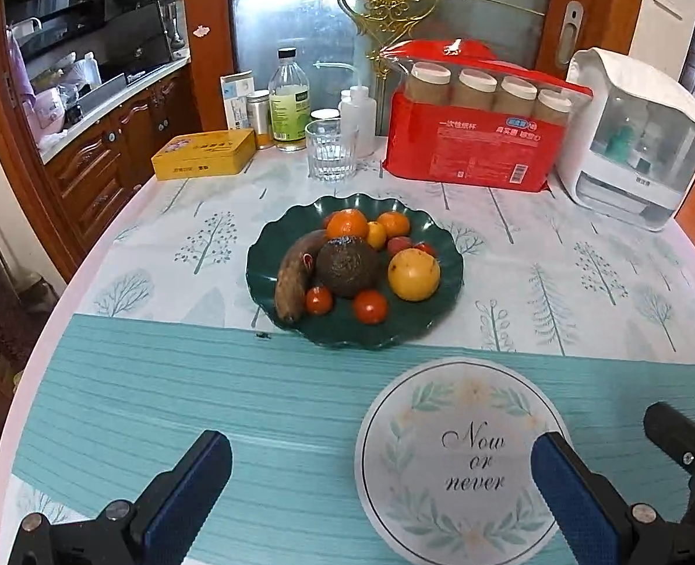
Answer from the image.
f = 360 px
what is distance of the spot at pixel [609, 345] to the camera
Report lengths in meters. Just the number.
0.34
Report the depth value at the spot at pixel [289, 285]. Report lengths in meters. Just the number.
0.35
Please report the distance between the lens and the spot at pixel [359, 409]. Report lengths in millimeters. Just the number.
303
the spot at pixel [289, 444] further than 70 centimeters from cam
No
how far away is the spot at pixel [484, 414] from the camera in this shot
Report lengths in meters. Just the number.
0.30
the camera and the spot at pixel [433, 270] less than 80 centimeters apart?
Yes
